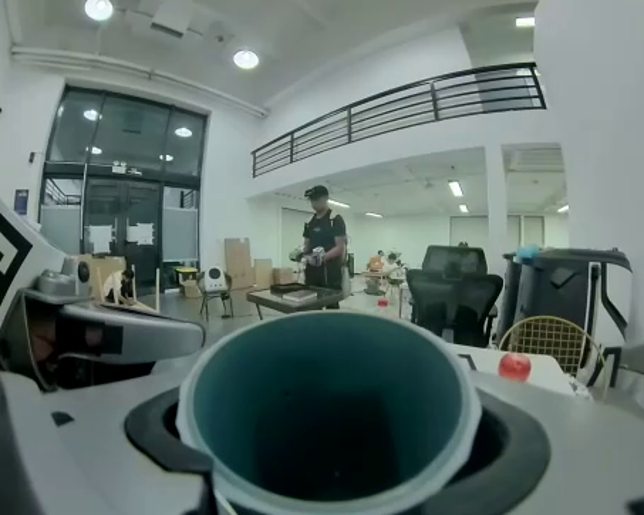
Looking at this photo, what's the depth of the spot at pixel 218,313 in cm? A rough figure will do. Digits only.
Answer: 309
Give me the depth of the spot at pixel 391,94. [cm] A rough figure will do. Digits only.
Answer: 297
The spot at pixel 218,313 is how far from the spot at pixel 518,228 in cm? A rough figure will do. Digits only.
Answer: 743
